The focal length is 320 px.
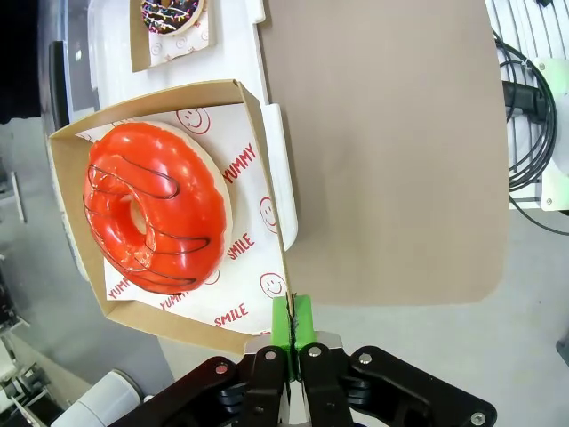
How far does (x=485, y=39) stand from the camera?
25.9 centimetres

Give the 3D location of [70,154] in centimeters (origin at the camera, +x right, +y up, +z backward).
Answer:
(-13.1, 3.9, -16.5)

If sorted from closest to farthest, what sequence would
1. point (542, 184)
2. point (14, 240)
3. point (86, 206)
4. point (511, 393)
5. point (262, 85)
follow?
point (86, 206) → point (262, 85) → point (542, 184) → point (511, 393) → point (14, 240)

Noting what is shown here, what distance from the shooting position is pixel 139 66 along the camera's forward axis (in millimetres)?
378

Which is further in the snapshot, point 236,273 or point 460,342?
point 460,342

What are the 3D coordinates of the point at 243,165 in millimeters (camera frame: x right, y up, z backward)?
(-18, 23, -145)

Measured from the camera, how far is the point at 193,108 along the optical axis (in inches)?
5.47

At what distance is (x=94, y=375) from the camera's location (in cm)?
270.2

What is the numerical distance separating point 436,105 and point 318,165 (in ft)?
0.495

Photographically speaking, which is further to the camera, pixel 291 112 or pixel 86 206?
pixel 291 112

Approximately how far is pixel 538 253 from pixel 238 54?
4.321ft

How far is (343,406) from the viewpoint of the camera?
0.243 feet

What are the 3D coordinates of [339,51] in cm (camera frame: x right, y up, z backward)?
(6.2, 18.4, -32.0)

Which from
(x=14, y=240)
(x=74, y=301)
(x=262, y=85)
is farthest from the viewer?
(x=14, y=240)

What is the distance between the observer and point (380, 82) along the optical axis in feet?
1.037

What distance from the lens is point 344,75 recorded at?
12.85 inches

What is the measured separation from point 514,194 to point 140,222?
0.508 meters

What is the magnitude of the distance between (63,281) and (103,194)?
9.616ft

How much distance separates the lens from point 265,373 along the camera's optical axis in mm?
92

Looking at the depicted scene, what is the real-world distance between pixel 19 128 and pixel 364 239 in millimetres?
3071

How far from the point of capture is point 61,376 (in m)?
3.238

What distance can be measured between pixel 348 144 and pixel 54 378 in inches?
205.48

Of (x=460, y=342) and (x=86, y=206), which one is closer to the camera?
(x=86, y=206)
